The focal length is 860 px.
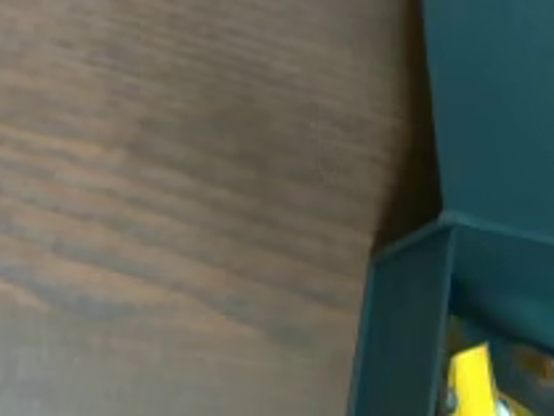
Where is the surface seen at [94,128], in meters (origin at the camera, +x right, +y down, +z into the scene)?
(-0.075, -0.032, 0.359)

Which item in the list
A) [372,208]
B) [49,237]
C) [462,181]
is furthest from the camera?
[372,208]

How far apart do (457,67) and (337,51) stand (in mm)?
63

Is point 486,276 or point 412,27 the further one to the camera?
point 412,27

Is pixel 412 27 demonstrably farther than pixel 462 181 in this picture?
Yes

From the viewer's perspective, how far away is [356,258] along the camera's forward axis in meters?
0.371

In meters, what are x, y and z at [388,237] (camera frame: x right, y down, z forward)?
(0.049, 0.013, 0.376)

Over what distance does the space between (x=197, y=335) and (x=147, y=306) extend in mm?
23

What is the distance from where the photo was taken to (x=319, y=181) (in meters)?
0.375

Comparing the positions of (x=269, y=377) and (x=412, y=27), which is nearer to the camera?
(x=269, y=377)

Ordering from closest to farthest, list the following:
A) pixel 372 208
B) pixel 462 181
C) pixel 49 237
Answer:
pixel 462 181
pixel 49 237
pixel 372 208

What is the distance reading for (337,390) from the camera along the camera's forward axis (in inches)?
14.07

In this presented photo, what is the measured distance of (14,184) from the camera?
347 mm

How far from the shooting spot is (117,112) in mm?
363

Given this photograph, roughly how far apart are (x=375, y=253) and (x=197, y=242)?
77 mm

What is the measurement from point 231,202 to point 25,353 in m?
0.102

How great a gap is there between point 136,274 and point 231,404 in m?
0.065

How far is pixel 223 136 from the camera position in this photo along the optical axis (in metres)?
0.370

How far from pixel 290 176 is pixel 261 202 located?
0.018 meters

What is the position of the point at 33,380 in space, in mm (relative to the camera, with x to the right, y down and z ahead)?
(-93, 66, 333)

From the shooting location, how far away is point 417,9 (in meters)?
0.404

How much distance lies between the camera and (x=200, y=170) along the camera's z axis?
0.365 meters

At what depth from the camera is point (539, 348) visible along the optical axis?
36.9 cm
